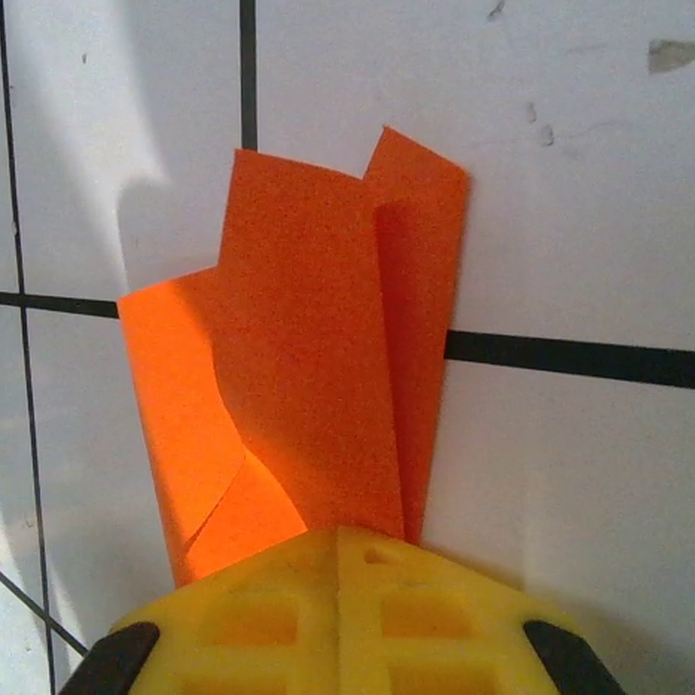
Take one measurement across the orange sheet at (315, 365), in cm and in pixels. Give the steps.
Actual span ≈ 5.6 cm
Opposite edges: (277, 158), (344, 524)
Span in the image = √((344 − 277)² + (524 − 158)²) = 372 px
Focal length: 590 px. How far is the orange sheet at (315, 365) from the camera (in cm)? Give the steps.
Distance = focal length × actual span ÷ span in the image = 590 × 5.6 ÷ 372 = 8.9 cm
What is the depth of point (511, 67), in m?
0.069
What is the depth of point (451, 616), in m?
0.070
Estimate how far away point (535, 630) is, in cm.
6.1
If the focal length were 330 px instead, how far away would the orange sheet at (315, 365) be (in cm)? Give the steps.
Distance = focal length × actual span ÷ span in the image = 330 × 5.6 ÷ 372 = 5.0 cm
